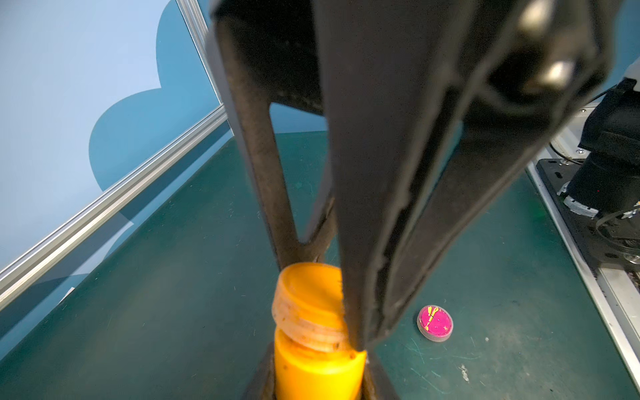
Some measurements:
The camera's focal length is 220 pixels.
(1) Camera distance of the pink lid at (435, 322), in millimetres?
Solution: 238 mm or so.
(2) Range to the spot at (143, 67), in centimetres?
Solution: Somewhere near 45.9 cm.
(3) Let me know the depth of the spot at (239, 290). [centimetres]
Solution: It's 31.5 cm away.
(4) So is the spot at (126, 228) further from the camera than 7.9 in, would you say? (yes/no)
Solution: Yes.
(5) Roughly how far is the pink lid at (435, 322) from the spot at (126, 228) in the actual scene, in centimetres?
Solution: It's about 55.6 cm.
